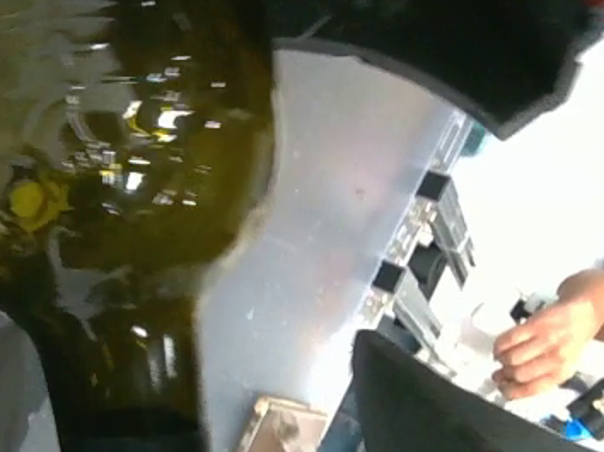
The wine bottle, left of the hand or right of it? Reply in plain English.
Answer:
Left.
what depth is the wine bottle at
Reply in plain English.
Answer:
That's 0.095 m.
